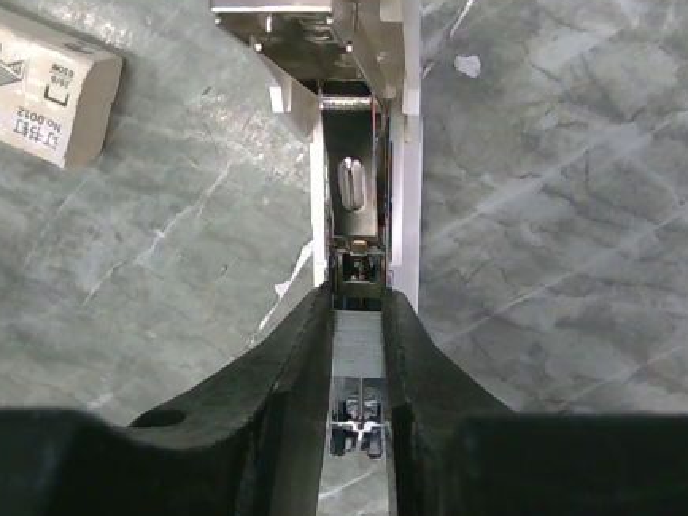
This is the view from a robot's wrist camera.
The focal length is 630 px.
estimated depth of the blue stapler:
Blue stapler not visible
the point at (11, 404) distance from viewpoint:
9 inches
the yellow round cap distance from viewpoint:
Not visible
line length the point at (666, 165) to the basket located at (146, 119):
Not in view
white stapler position in the image:
(337, 42)
